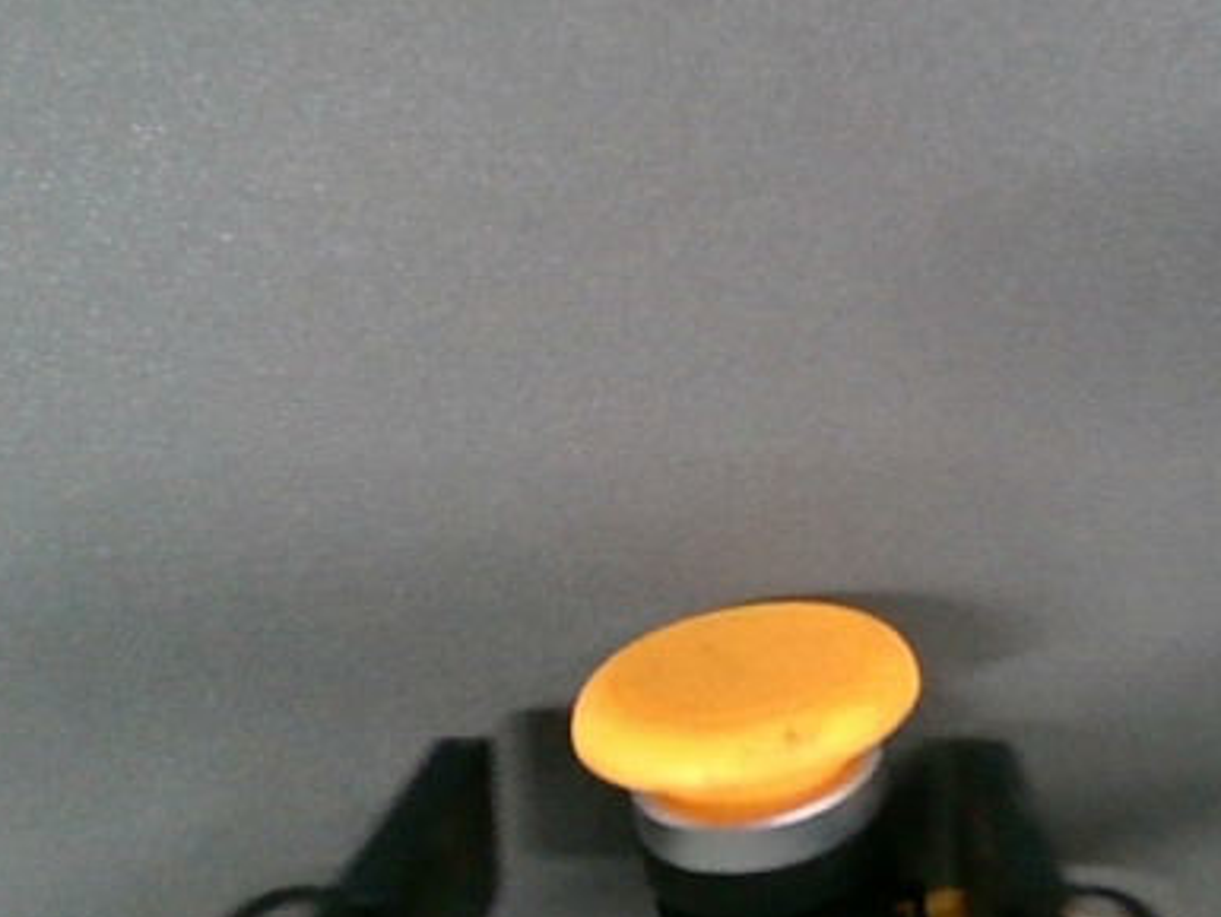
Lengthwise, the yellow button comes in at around 37 mm.
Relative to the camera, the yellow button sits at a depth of 130 mm.
